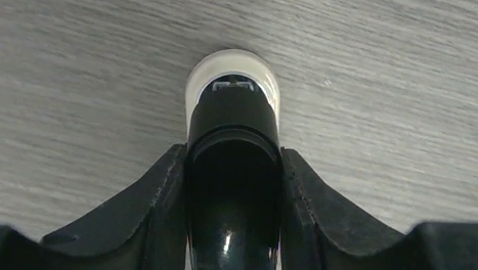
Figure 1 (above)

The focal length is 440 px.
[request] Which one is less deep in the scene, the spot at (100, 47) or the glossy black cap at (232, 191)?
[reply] The glossy black cap at (232, 191).
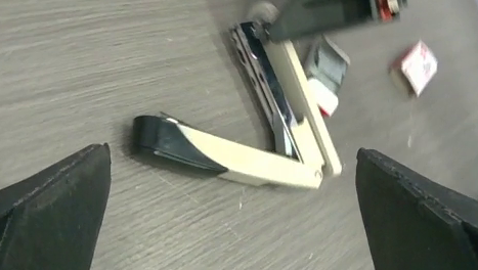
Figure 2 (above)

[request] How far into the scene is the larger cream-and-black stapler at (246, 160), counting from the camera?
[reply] 30.8 centimeters.
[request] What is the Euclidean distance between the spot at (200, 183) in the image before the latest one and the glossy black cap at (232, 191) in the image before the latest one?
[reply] 0.9 centimeters.
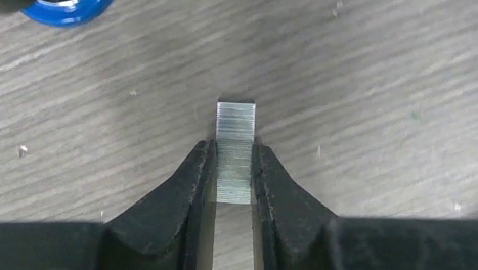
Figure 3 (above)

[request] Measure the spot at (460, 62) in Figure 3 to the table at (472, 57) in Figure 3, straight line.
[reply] 0.4 centimeters.
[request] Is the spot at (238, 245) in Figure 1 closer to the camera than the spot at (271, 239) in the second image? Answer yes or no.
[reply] Yes.
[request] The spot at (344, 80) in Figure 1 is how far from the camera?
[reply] 17.9 centimeters.
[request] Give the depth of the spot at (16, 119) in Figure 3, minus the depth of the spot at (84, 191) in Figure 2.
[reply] 2.8 centimeters.
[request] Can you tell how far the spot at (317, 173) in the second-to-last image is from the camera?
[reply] 34.0 centimeters.
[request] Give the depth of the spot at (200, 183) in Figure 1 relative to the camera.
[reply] 11.7 centimeters.
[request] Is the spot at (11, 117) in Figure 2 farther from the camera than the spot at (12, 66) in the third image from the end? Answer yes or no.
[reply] Yes.
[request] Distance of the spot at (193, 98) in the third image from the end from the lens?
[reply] 16.0 centimeters.
